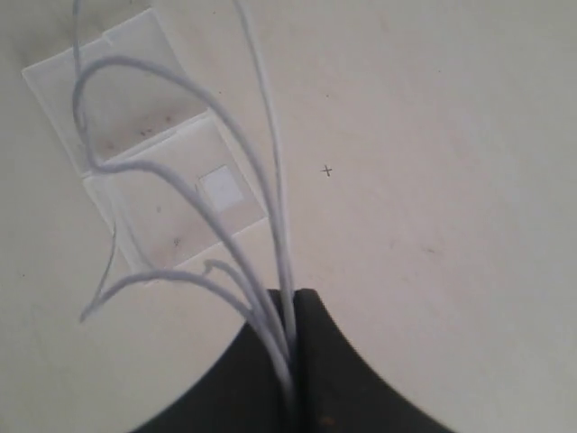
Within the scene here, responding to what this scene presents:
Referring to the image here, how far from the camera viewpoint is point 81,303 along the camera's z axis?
1.114 ft

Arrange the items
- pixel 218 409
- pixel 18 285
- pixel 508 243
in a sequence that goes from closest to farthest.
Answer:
pixel 218 409 < pixel 18 285 < pixel 508 243

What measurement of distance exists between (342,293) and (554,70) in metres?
0.264

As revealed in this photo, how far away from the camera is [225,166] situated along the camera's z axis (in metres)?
0.356

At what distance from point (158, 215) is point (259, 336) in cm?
27.6

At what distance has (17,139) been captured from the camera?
0.346 meters

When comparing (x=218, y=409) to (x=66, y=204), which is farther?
(x=66, y=204)

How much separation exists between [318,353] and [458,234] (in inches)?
12.29

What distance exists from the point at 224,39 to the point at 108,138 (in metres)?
0.122

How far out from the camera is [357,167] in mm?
365

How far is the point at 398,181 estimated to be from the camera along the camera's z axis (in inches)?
14.43

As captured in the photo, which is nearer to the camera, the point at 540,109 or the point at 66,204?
the point at 66,204

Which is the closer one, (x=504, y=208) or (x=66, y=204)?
(x=66, y=204)

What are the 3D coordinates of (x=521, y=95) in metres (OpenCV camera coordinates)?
(0.199, -0.088, 0.381)

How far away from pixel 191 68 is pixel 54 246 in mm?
175

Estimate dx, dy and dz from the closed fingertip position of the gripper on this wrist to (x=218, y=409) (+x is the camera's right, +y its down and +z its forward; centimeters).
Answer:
(-0.9, -0.1, -5.4)

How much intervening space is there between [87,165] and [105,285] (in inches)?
3.69

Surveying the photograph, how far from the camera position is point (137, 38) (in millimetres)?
359

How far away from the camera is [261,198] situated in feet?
1.170

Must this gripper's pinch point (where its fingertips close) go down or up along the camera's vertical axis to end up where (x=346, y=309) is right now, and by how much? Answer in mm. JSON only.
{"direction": "down", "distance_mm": 56}

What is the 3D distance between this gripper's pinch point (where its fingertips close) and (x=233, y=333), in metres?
0.240

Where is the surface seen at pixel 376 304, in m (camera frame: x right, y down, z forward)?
(0.072, 0.084, 0.356)

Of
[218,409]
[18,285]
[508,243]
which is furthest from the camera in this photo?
[508,243]

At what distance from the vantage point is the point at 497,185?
37.3 centimetres

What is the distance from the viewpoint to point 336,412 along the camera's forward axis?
65 millimetres

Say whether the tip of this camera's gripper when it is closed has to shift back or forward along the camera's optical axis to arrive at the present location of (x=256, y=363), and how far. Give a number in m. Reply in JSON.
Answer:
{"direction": "back", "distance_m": 0.039}

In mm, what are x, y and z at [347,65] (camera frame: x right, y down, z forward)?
(51, -111, 372)
